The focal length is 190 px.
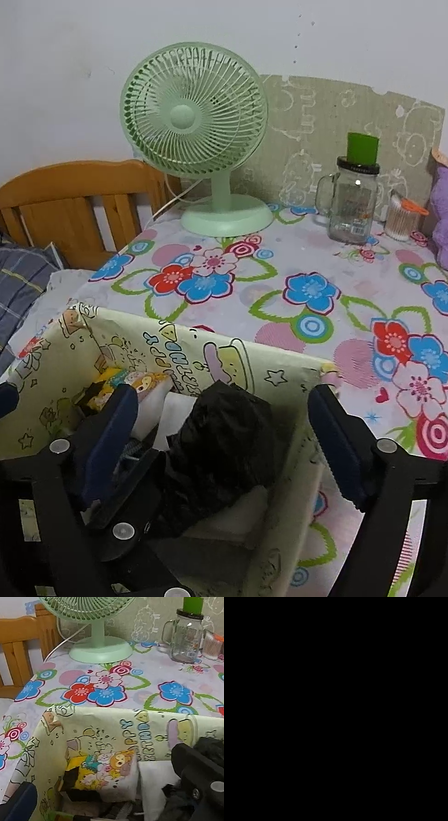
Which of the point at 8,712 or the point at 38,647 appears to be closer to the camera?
the point at 8,712

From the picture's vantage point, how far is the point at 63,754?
0.628 ft

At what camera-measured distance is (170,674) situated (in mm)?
433

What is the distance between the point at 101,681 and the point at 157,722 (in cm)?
24.8

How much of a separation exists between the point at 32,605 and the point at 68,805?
2.009 ft

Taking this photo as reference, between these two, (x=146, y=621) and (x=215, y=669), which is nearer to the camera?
(x=215, y=669)

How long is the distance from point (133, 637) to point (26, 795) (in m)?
0.597

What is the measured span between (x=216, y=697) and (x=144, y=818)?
1.056ft

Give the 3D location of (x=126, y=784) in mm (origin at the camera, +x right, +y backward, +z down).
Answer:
(12, -153, 63)

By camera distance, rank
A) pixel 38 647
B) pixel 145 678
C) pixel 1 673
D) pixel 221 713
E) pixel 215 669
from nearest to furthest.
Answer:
pixel 221 713
pixel 145 678
pixel 215 669
pixel 38 647
pixel 1 673

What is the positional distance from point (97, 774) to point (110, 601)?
33.2 cm

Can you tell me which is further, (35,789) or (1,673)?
(1,673)

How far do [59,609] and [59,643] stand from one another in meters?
0.246

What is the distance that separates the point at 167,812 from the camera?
0.115m

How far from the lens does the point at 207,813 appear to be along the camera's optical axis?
0.185ft

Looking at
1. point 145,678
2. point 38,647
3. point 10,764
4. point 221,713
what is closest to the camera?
point 10,764

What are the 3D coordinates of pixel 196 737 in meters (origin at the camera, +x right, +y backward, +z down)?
(0.083, -0.173, 0.027)

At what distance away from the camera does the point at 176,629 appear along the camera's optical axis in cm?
44.4

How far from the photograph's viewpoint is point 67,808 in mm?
168

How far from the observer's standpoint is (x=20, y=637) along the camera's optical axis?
58.2 cm

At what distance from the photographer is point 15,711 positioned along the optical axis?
1.075 feet

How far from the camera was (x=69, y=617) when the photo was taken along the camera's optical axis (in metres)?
0.375

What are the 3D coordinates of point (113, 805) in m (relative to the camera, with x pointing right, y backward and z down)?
(0.001, -0.159, 0.087)
